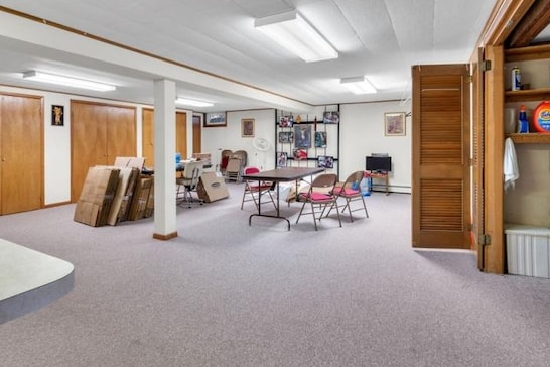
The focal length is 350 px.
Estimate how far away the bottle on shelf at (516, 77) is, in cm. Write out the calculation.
Opposite edges: (515, 66), (516, 90)
Actual span ≈ 22.1 cm
Span in the image = √((516 - 515)² + (90 - 66)²) = 24 px
Depth = focal length × actual span / span in the image = 350 × 22.1 / 24 = 322.3 cm
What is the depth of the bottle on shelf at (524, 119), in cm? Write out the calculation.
Opposite edges: (523, 104), (523, 133)
Actual span ≈ 26.6 cm
Span in the image = 133 - 104 = 29 px
Depth = focal length × actual span / span in the image = 350 × 26.6 / 29 = 321.0 cm
